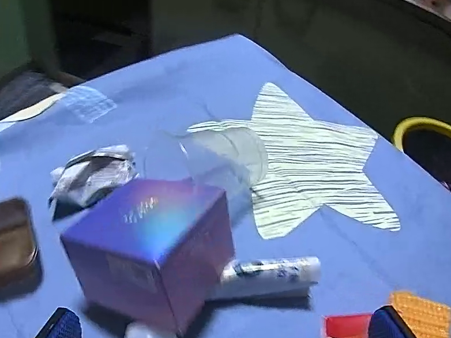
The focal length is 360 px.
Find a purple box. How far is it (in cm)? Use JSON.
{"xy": [154, 251], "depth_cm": 17.5}
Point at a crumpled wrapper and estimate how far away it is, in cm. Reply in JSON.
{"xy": [91, 176], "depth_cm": 28.6}
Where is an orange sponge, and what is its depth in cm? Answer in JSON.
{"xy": [425, 331], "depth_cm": 22.1}
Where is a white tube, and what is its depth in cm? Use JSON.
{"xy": [270, 274], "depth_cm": 23.8}
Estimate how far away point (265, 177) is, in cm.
33.3
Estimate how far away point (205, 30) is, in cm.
100.9
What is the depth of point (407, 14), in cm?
66.1
